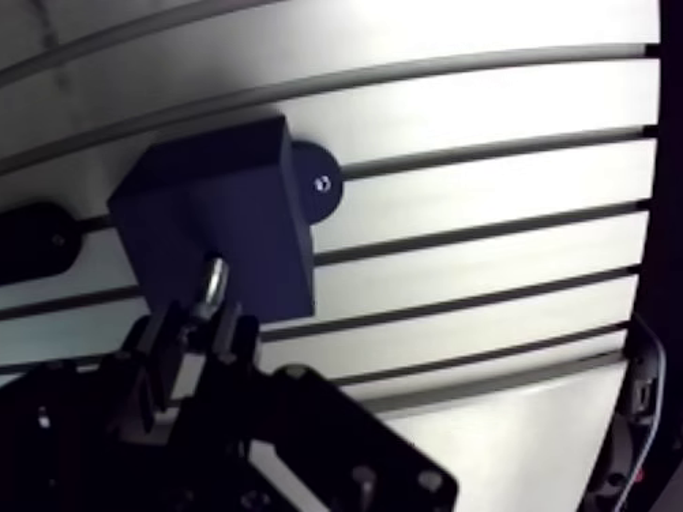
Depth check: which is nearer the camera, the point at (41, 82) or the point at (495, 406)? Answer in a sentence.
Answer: That would be the point at (41, 82).
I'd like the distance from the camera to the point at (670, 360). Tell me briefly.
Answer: 172 cm or so.
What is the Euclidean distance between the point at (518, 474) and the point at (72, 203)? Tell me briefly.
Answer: Around 42 cm.
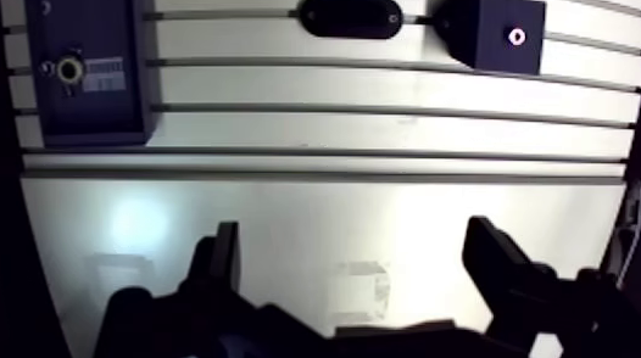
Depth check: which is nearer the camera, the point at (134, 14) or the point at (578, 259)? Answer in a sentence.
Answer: That would be the point at (134, 14).
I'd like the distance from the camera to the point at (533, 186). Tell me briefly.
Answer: 55 cm or so.
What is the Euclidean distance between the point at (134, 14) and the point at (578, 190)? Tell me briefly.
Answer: Around 57 cm.
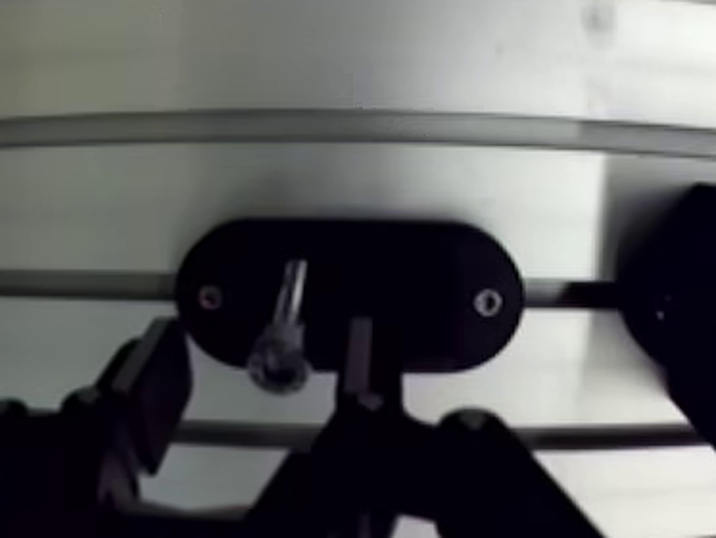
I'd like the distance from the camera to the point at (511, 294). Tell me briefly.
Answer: 21 cm or so.
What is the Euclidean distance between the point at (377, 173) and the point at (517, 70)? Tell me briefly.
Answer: Around 5 cm.
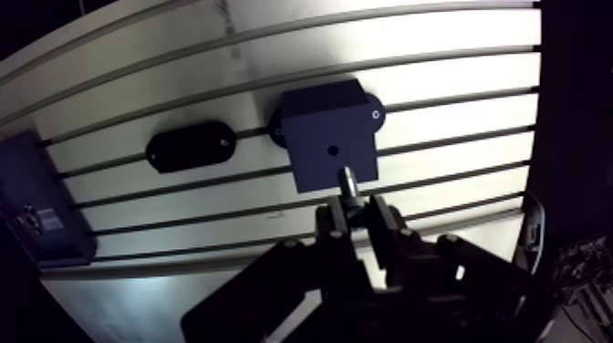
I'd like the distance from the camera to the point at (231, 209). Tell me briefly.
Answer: 41 cm or so.
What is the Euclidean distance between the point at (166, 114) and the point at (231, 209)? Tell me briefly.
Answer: Around 14 cm.
